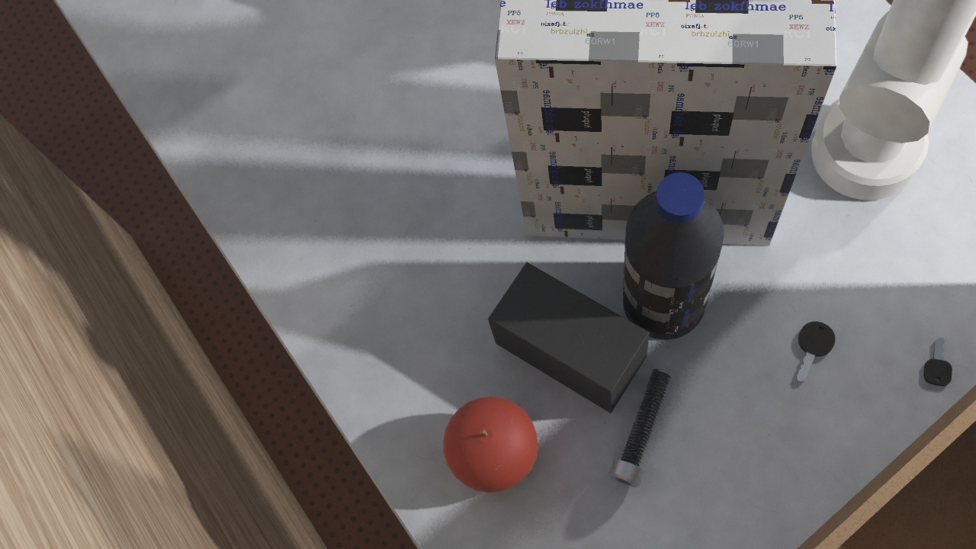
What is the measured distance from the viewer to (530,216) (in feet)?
2.800

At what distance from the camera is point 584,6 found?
0.643 m

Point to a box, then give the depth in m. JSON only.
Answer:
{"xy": [660, 106], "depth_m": 0.672}

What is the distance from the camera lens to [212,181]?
94.3cm

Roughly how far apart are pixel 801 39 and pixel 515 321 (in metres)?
0.297

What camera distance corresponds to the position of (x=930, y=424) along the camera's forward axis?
31.55 inches

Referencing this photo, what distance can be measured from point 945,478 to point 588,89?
404mm

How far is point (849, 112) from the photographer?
779mm

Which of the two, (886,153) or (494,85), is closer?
(886,153)

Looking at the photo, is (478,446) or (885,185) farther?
(885,185)

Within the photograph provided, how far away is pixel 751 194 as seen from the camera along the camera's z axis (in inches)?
30.63

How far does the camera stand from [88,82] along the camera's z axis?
177.2cm

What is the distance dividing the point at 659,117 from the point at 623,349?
18.4 centimetres

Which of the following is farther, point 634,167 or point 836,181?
point 836,181

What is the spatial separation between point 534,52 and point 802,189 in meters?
0.345

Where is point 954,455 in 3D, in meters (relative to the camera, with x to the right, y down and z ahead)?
(0.348, 0.135, 0.789)

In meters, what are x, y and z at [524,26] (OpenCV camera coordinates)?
(0.022, -0.151, 0.642)

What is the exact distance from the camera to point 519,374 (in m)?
0.849
